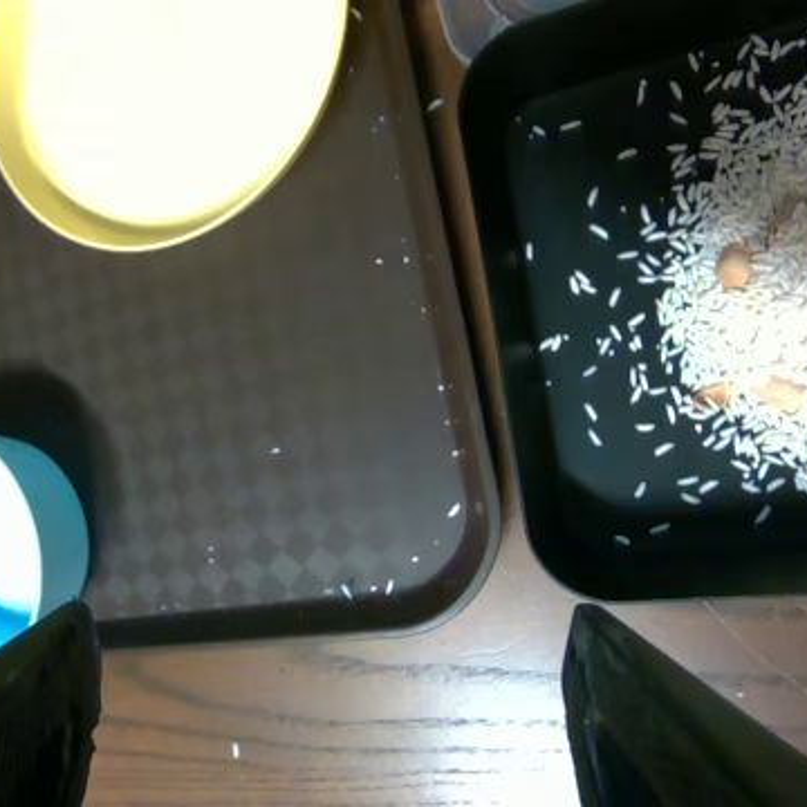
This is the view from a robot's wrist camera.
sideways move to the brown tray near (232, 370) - Left: 0.040 m.
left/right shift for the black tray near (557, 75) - Right: 0.080 m.
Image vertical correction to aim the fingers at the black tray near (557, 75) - Up.
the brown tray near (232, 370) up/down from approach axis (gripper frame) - Down: 0.047 m.
